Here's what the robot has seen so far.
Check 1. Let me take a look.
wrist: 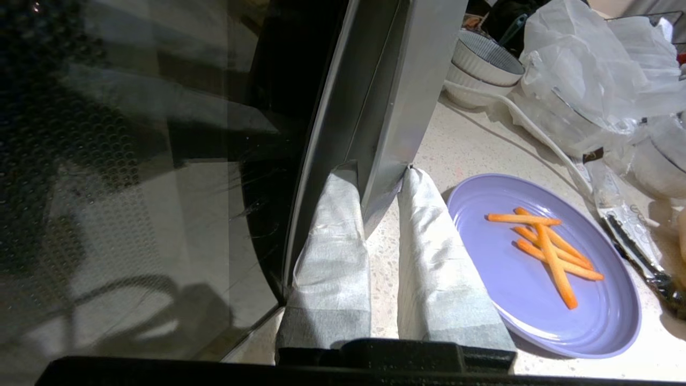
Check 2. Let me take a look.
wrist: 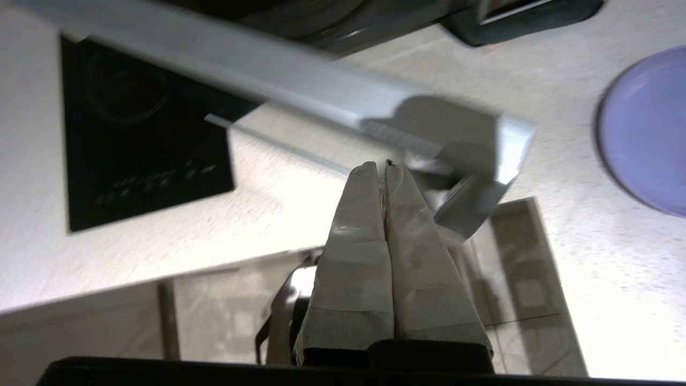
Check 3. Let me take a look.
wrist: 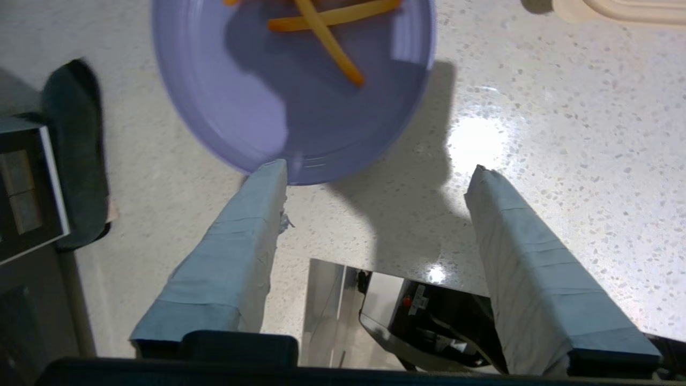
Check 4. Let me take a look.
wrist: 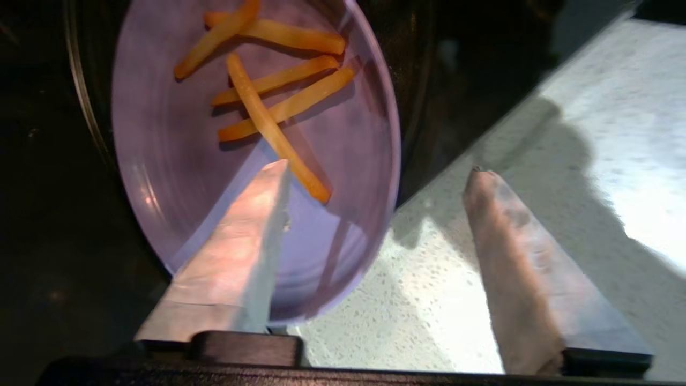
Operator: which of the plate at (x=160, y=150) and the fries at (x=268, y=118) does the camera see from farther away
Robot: The plate.
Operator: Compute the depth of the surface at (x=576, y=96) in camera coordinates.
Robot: 16.5 cm.
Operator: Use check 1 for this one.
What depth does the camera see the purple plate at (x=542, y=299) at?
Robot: 30.8 cm.
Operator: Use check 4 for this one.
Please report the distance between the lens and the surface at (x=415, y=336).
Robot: 23.6 cm.
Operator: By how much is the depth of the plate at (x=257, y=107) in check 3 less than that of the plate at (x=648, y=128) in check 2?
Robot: 12.5 cm.
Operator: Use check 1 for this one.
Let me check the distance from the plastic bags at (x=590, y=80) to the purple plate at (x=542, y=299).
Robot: 28.6 cm.
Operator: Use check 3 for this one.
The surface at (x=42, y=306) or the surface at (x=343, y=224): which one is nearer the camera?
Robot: The surface at (x=343, y=224).
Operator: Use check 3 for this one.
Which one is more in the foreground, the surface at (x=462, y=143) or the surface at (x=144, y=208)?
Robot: The surface at (x=462, y=143).
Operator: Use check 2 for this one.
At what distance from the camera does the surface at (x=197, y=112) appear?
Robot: 53.3 cm.
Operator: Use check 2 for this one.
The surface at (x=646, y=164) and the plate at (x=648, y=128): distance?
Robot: 4.2 cm.
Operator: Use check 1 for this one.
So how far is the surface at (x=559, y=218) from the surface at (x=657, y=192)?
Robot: 22.7 cm.
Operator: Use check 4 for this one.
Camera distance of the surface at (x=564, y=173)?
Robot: 17.4 cm.
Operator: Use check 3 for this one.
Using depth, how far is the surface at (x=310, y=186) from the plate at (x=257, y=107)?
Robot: 7.3 cm.
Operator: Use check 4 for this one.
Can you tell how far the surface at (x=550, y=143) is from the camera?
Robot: 17.5 cm.
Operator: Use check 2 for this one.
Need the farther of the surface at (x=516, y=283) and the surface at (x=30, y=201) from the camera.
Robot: The surface at (x=30, y=201).
